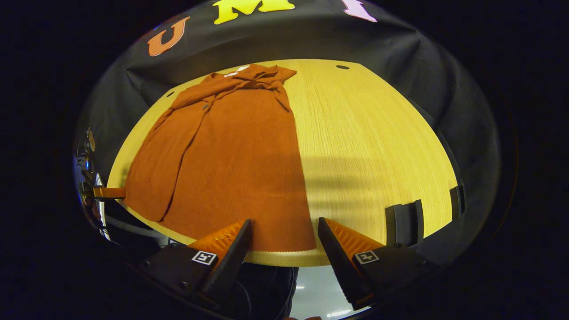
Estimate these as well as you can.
farther target (pixel <191, 228>, pixel <322, 71>): Pixel <322, 71>
pixel <242, 76> depth beyond pixel <399, 164>: 14 cm
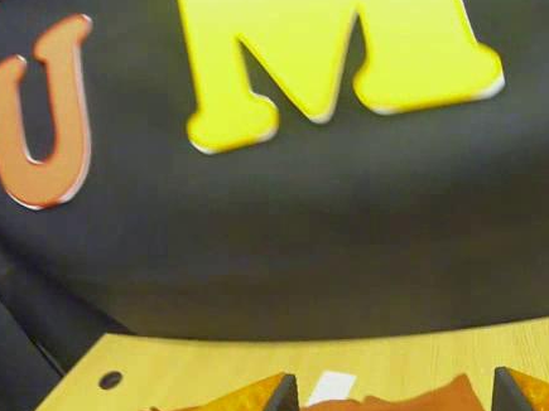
farther target (pixel <485, 207>, pixel <75, 324>): Pixel <75, 324>
